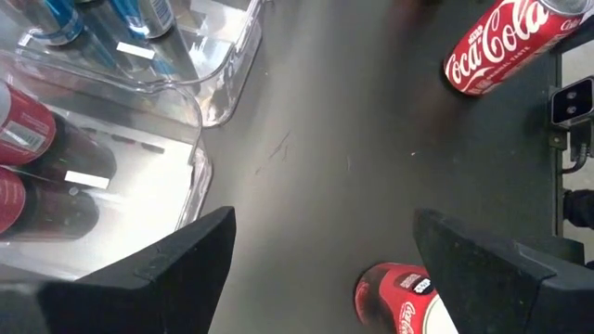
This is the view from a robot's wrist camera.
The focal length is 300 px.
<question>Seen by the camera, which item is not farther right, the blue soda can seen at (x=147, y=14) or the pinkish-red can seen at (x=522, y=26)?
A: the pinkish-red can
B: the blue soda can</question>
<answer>B: the blue soda can</answer>
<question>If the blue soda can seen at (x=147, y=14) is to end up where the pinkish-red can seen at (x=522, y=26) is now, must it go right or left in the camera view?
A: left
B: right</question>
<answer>B: right</answer>
